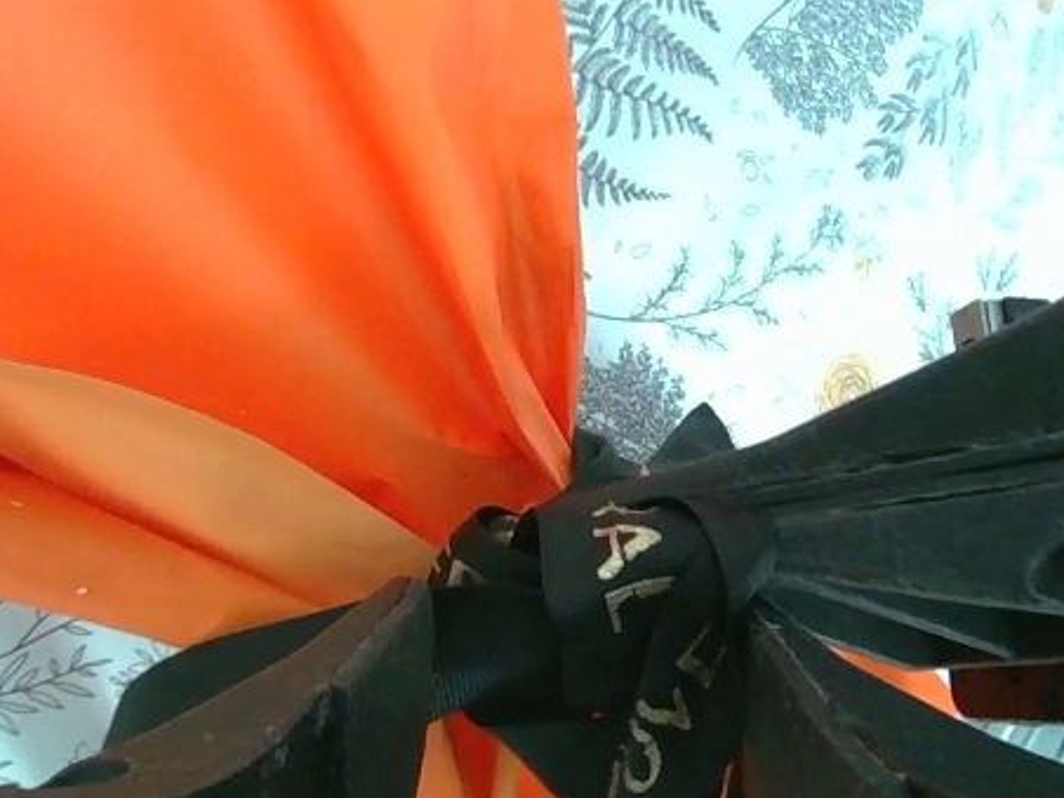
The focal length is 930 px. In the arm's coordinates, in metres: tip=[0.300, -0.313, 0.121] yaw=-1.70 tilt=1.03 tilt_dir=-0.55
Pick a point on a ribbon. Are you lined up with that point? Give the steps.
Ribbon: at (624, 629)
Where the gripper would land, going straight down: (575, 602)
Gap right in the image ~ -0.006 m (measured parallel to the ground, though from here the point appears right of the landing spot)
Gap up in the image ~ -0.002 m
Image right, in the arm's axes = (cos(yaw), sin(yaw)) = (cos(-1.70), sin(-1.70)) = (-0.129, -0.992)
Image up, in the arm's axes = (-sin(yaw), cos(yaw)) = (0.992, -0.129)
Move = gap right * image right + gap up * image up = -0.006 * (-0.129, -0.992) + (-0.002) * (0.992, -0.129) = (-0.001, 0.006) m
Target = tip + move = (0.300, -0.313) + (-0.001, 0.006) = (0.299, -0.307) m
Distance to move = sqrt((-0.001)**2 + 0.006**2) = 0.006 m
Lined up (within 0.02 m)? 0.006 < 0.02, so yes
